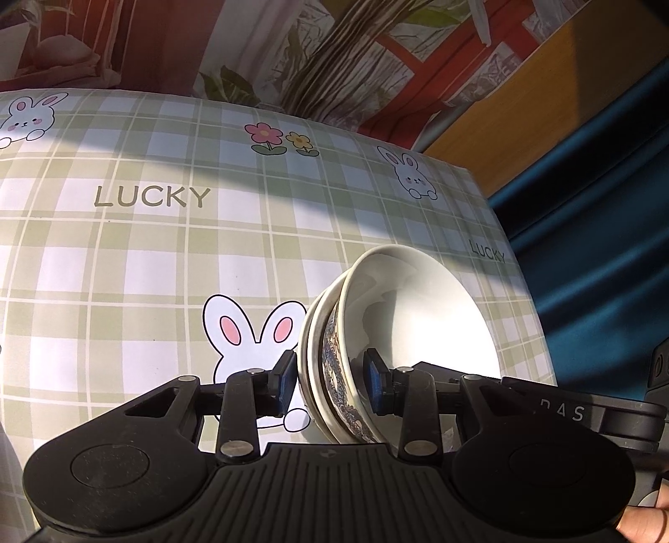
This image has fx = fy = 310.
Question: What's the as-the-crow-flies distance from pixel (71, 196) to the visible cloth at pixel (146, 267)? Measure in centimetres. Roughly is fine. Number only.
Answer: 8

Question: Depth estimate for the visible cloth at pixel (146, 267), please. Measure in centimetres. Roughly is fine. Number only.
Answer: 17

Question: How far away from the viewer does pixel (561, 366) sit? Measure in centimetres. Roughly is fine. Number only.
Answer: 40

